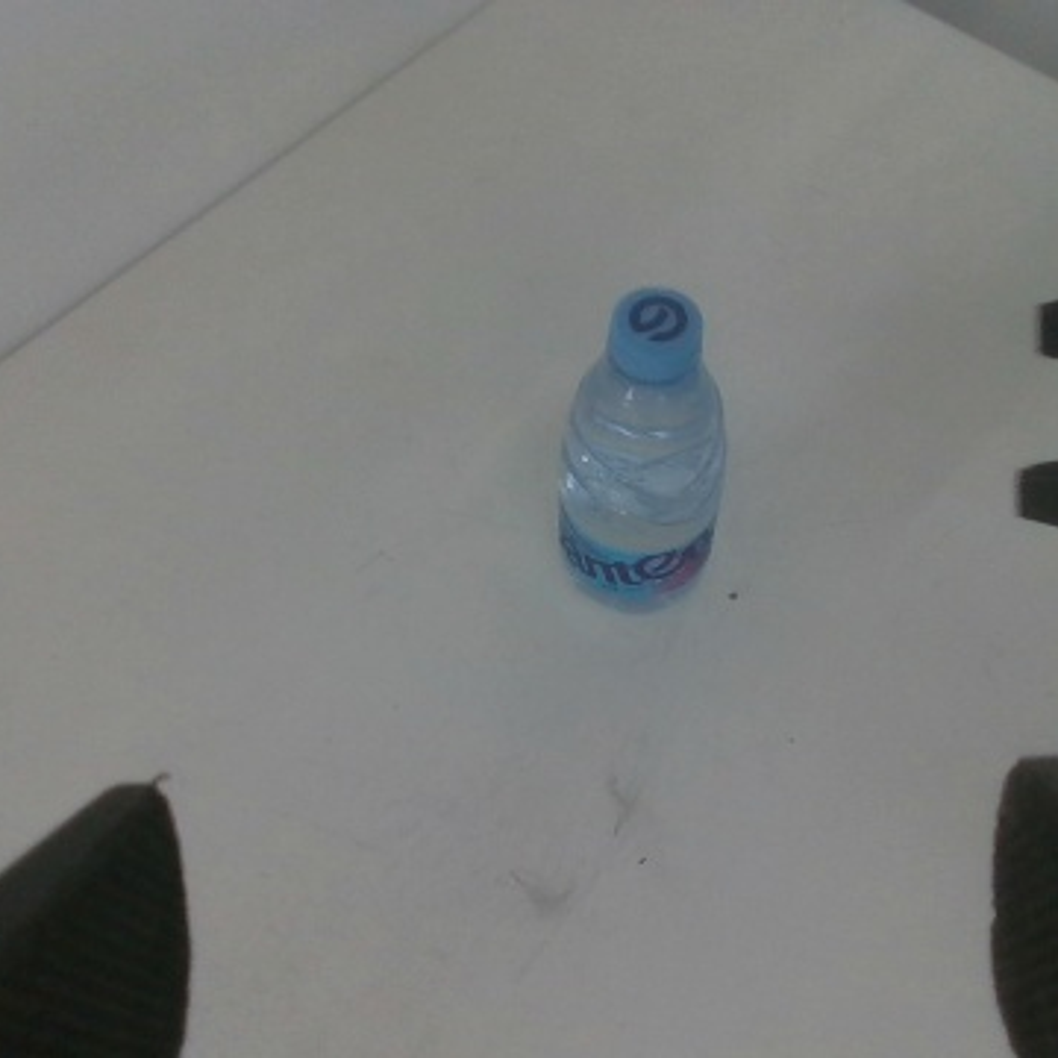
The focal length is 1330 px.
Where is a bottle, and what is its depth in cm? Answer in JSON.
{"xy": [645, 436], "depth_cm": 46.6}
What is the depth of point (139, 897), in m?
0.106
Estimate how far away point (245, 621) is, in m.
0.573
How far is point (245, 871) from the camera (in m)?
0.518
